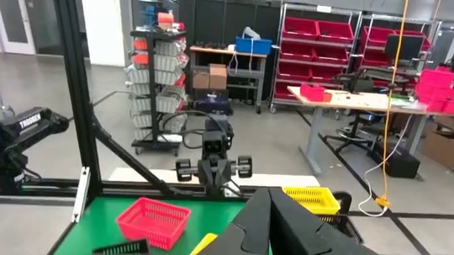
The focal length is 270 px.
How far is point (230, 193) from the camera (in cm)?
84.4
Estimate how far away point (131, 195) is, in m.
0.80
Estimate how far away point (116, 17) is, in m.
5.01
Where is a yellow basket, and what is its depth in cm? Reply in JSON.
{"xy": [315, 198], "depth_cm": 84.0}
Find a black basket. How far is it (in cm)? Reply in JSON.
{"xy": [134, 247], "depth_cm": 58.5}
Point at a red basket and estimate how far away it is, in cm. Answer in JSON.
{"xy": [152, 220], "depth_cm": 71.9}
